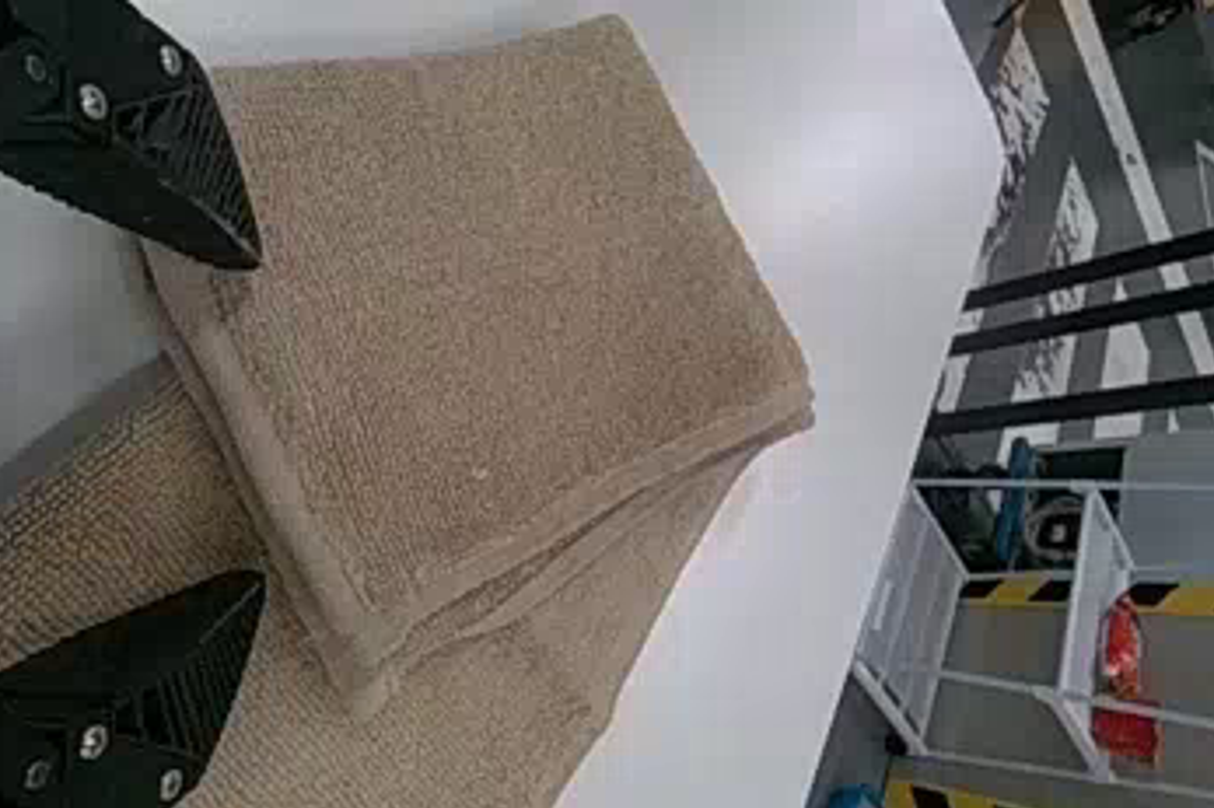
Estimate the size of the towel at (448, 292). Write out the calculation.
Real span ~ 16.9 cm
Edges: (328, 63), (589, 562)
Span in pixels = sqrt((589 - 328)**2 + (562 - 63)**2) = 563 px
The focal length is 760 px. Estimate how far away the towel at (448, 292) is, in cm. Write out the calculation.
Distance from the camera = focal length * real span / span in pixels = 760 * 16.9 / 563 = 22.8 cm
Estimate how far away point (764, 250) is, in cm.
36.6
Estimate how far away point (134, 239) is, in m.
0.188
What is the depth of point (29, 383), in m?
0.170
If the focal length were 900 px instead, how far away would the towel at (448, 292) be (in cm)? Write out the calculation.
Distance from the camera = focal length * real span / span in pixels = 900 * 16.9 / 563 = 27.0 cm
